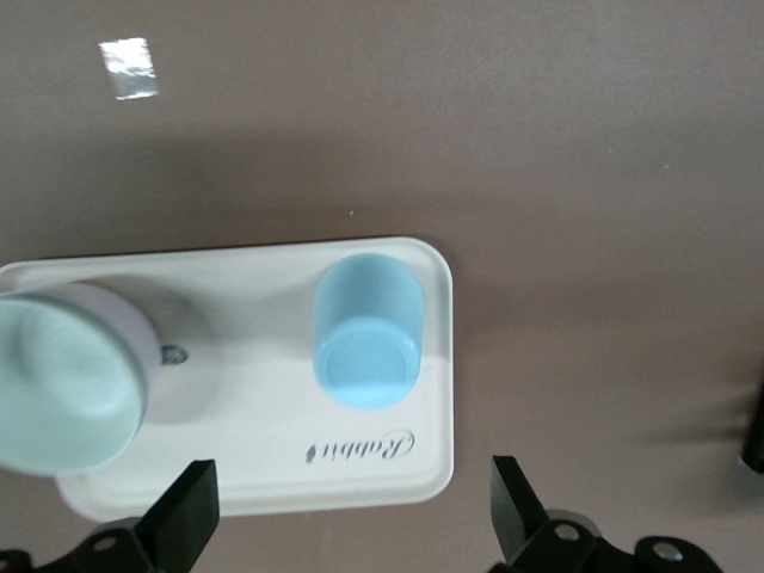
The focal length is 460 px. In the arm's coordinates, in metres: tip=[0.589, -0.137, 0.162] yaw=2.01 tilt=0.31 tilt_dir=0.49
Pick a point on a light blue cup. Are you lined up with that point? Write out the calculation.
Light blue cup: at (370, 297)
Going straight down, the gripper lands at: (361, 365)
Error right in the picture ≈ 0.005 m
Error up in the picture ≈ 0.024 m
Picture right, in the arm's axes = (cos(yaw), sin(yaw)) = (cos(2.01), sin(2.01)) = (-0.425, 0.905)
Picture up, in the arm's axes = (-sin(yaw), cos(yaw)) = (-0.905, -0.425)
Move = error right * picture right + error up * picture up = 0.005 * (-0.425, 0.905) + 0.024 * (-0.905, -0.425) = (-0.024, -0.006) m
Target = tip + move = (0.589, -0.137) + (-0.024, -0.006) = (0.565, -0.143) m
Distance to move = sqrt((-0.024)^2 + (-0.006)^2) = 0.025 m
Lined up (within 0.02 m)? 0.025 >= 0.02, so no
